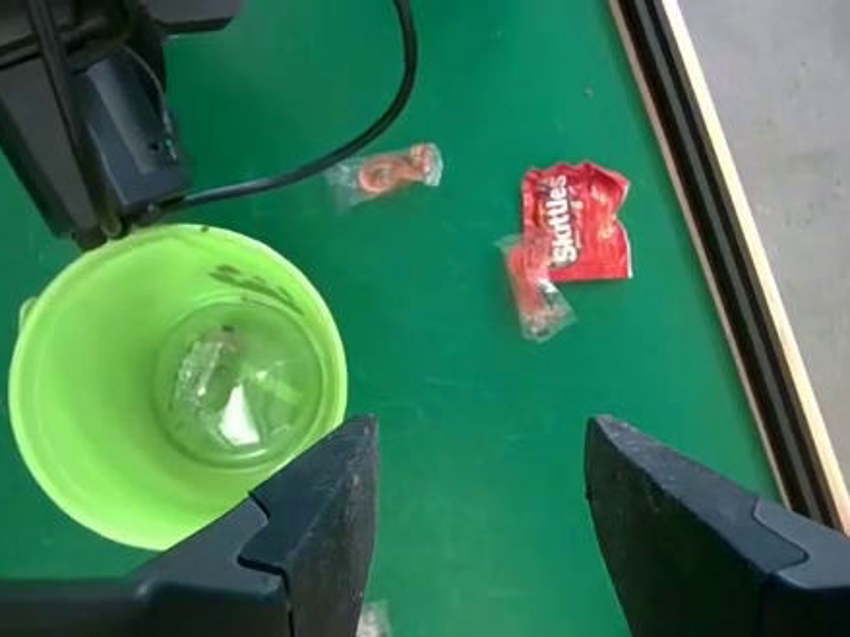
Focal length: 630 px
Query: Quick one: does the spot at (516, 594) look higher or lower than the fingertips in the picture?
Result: The spot at (516, 594) is lower in the picture.
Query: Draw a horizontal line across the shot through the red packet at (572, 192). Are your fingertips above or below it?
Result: In the shot, the fingertips are below the red packet at (572, 192).
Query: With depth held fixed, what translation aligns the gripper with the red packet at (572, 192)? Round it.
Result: The alignment correction needed for the red packet at (572, 192) in the gripper's own frame is 3 inches right and 0 inches up.
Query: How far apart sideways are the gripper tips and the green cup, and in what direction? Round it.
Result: Measured sideways from the fingers, the position of the green cup is 6 inches left.
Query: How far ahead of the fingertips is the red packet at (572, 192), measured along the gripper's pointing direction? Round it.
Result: Counting only the direction the gripper points, the red packet at (572, 192) is ahead of the jaw tips by 13 inches.
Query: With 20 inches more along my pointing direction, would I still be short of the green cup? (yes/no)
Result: no
